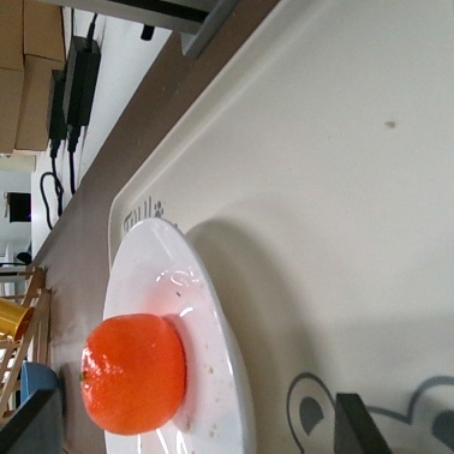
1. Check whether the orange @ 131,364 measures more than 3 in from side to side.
no
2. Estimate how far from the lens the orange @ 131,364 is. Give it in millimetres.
I'd estimate 259 mm.
